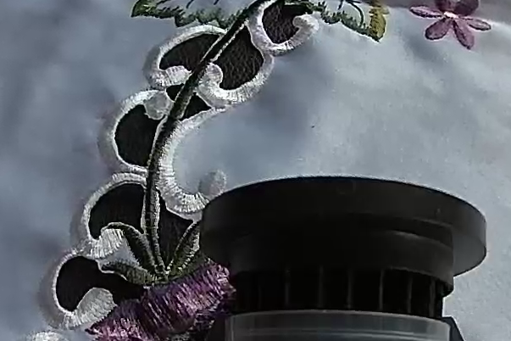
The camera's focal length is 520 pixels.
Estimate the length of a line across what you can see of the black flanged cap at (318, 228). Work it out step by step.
Actual size ≈ 5.2 cm
Edges: (203, 219), (485, 241)
Size in the image = sqrt((485 - 203)^2 + (241 - 219)^2) = 283 px
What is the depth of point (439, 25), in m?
0.181
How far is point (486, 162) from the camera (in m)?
0.153
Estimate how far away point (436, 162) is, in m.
0.152
